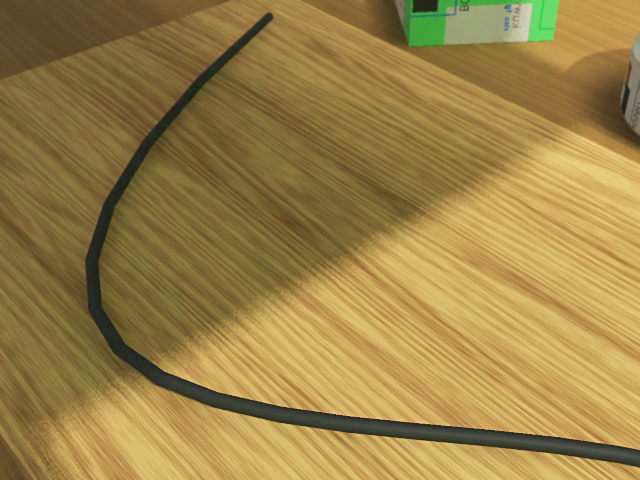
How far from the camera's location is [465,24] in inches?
17.01

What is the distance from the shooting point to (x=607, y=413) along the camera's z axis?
244mm

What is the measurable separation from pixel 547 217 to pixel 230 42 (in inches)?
7.37

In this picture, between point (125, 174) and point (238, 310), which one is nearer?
point (238, 310)

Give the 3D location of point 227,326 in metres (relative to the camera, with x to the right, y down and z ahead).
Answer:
(-0.028, 0.027, 0.273)

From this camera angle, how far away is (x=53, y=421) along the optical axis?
0.245 m

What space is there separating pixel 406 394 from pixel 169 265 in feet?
0.309

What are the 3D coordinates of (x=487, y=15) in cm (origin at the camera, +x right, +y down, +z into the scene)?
(8.1, -10.8, 43.0)

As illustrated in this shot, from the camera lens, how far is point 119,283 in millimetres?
290

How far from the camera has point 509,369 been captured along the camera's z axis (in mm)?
257

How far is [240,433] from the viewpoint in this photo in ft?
0.790

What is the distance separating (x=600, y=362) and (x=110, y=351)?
0.144 meters

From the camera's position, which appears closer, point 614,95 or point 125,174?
point 125,174

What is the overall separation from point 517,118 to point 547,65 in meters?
0.069

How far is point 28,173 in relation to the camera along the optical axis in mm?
341

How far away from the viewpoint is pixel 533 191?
1.070 feet

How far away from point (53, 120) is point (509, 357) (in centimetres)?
21.7

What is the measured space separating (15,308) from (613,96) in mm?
269

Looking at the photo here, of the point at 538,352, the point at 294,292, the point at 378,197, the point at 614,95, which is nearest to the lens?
the point at 538,352

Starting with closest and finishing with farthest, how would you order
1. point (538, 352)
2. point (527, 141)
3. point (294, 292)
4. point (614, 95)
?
1. point (538, 352)
2. point (294, 292)
3. point (527, 141)
4. point (614, 95)

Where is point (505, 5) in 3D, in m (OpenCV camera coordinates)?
(0.089, -0.112, 0.427)

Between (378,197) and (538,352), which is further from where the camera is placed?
(378,197)

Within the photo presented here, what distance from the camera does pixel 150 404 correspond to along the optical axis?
24.9cm
